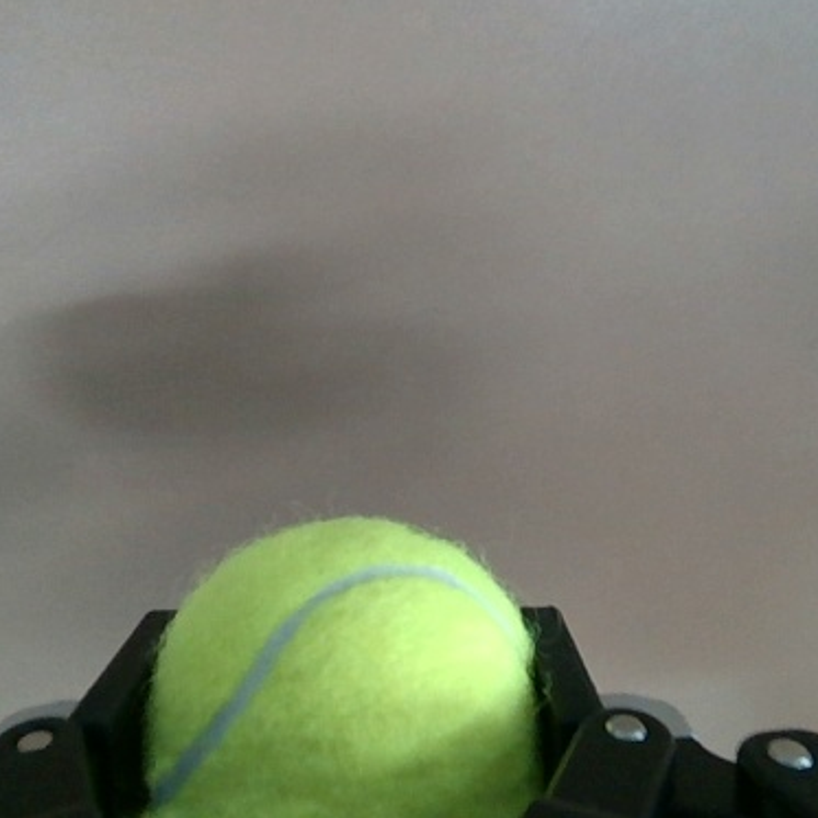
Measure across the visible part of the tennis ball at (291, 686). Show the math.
Real span ≈ 5.9 cm
Edges: (152, 686), (531, 686)
Span in the image = 531 - 152 = 379 px
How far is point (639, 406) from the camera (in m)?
0.424
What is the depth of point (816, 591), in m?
0.454
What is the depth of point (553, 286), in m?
0.406
